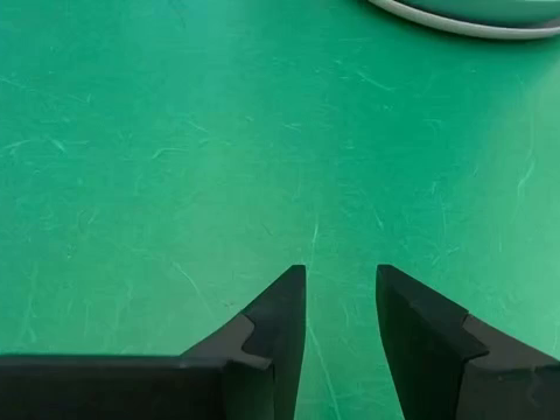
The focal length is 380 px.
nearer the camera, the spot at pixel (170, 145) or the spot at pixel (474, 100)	the spot at pixel (170, 145)
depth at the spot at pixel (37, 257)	0.167m
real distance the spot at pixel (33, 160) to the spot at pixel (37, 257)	0.061m
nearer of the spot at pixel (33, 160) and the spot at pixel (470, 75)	the spot at pixel (33, 160)
